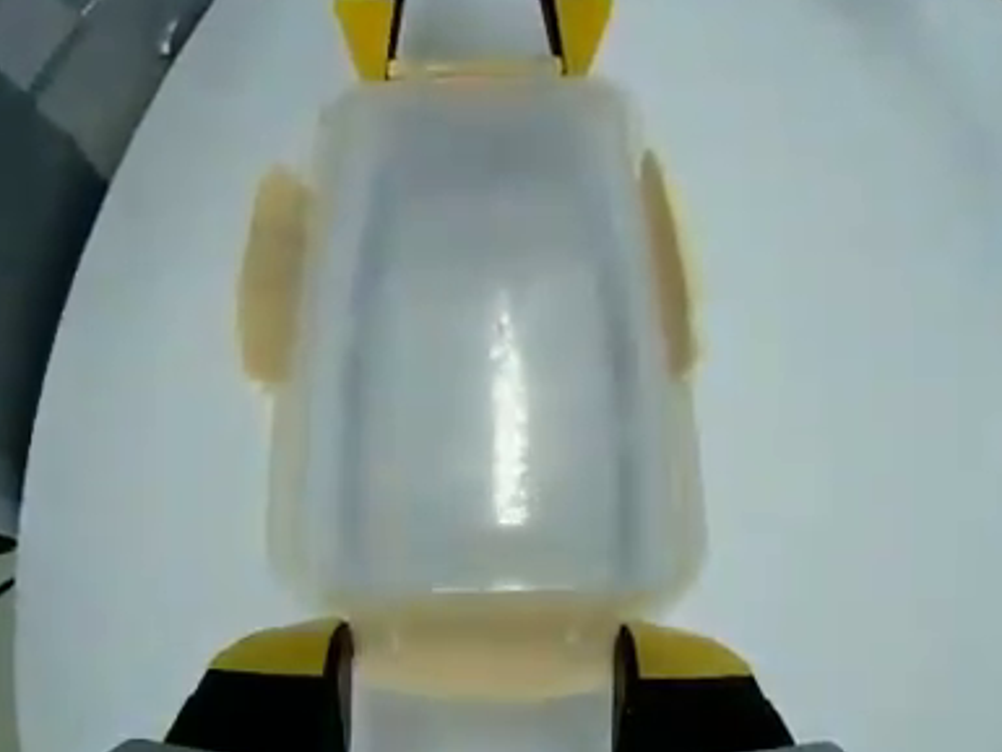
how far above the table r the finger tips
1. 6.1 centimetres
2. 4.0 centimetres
1. 6.1 centimetres
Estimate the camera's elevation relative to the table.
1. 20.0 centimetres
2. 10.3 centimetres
1. 20.0 centimetres
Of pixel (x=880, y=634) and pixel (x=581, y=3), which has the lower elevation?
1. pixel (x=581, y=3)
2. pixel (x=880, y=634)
2. pixel (x=880, y=634)
